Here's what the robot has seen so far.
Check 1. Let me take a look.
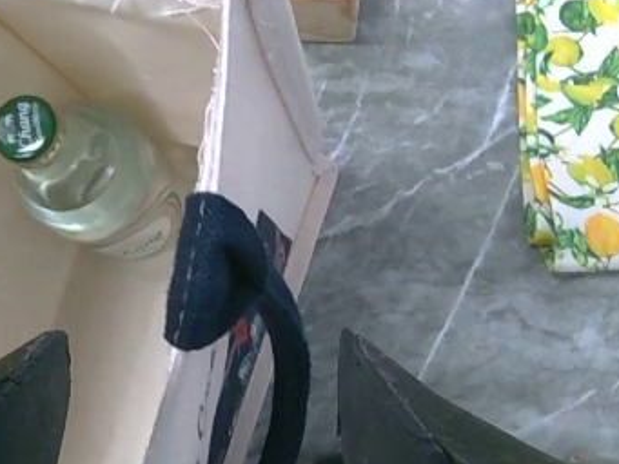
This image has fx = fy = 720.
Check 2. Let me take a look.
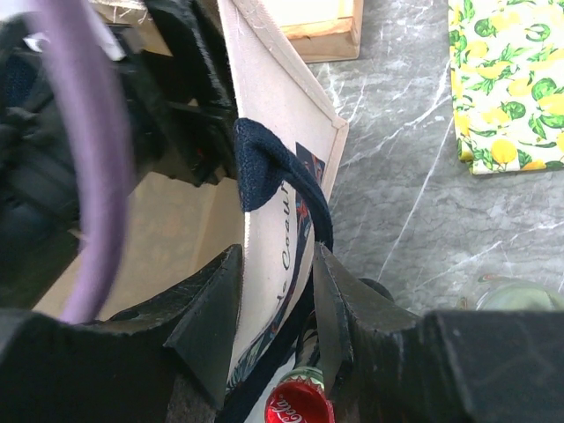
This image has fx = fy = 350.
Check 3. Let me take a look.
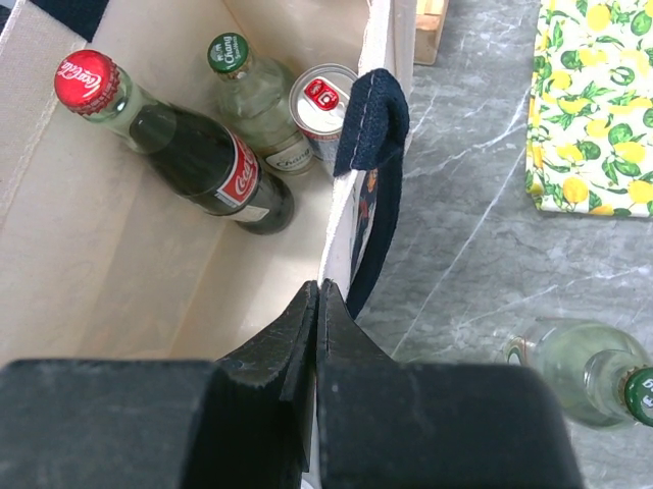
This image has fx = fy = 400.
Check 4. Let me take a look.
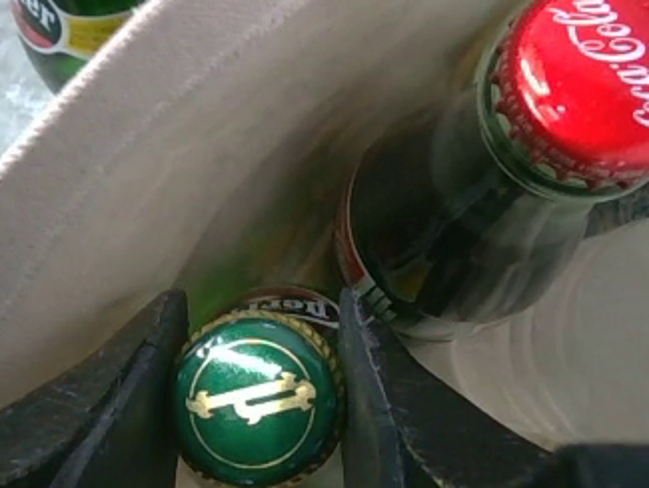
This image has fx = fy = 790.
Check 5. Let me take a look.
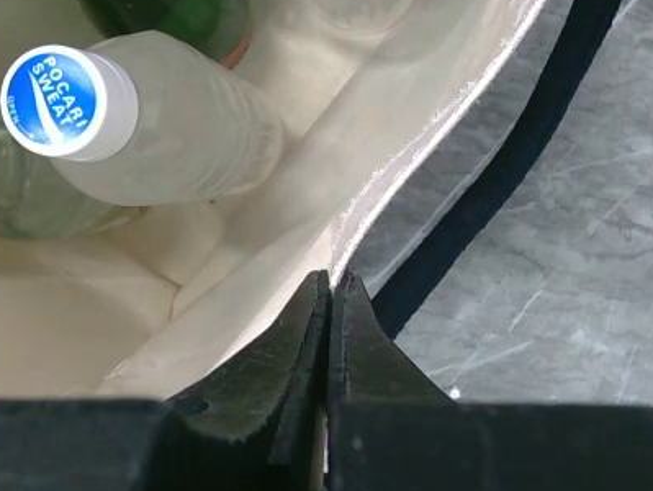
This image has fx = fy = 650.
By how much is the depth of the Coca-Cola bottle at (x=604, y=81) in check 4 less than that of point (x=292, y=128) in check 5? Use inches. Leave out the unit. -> 10.6
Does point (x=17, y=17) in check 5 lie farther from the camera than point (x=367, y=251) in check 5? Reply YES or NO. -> NO.
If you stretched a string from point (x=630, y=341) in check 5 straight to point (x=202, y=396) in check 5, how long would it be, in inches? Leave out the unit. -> 13.8
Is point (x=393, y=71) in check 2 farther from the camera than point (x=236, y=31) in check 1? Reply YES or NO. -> YES.
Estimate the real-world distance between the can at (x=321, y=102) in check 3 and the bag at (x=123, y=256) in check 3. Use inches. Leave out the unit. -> 6.6
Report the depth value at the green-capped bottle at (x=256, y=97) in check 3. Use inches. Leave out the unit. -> 10.7
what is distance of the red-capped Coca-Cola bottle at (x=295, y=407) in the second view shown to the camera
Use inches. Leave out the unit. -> 5.1
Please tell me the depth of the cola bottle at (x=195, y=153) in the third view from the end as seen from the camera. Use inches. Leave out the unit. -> 9.1
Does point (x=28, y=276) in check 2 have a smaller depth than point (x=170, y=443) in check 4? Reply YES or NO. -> NO.
